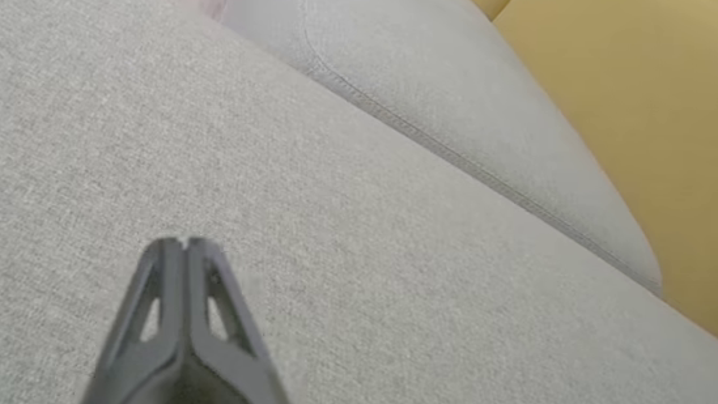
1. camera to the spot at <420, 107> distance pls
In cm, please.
69.8 centimetres
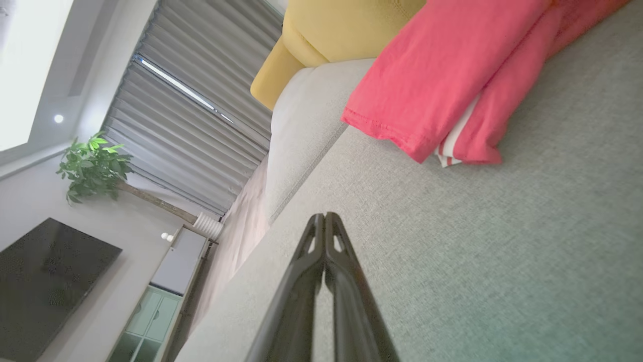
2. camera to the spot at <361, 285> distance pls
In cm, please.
6.8 centimetres
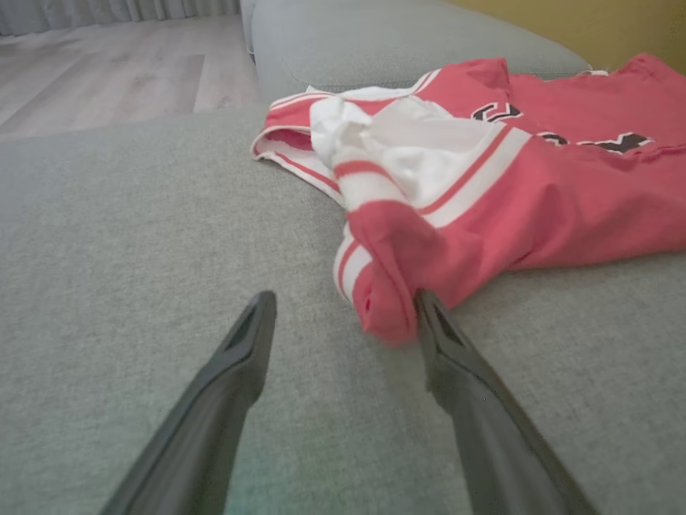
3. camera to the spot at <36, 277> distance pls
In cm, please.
15.0 centimetres
